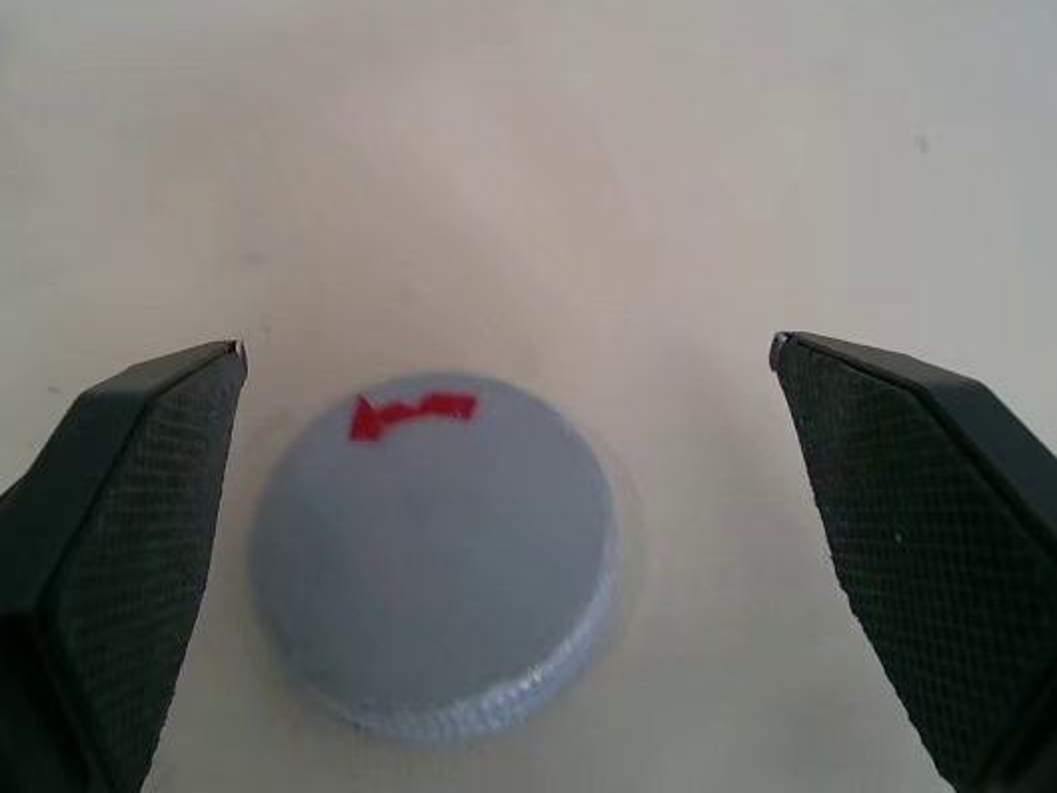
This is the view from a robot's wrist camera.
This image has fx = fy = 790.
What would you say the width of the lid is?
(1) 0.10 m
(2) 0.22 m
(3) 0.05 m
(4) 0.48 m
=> (3)
